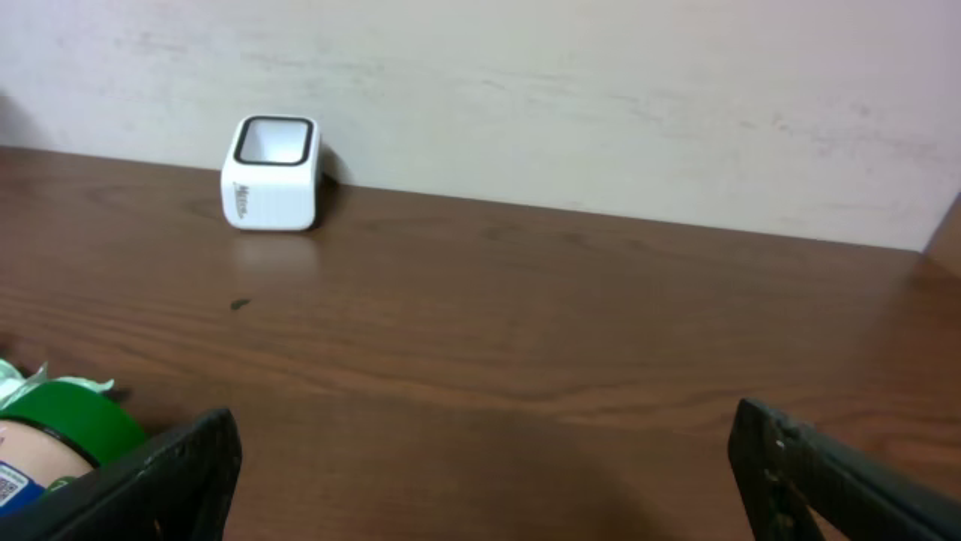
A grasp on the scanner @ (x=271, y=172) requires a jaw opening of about 9 cm.
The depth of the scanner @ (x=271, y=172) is 46 cm.
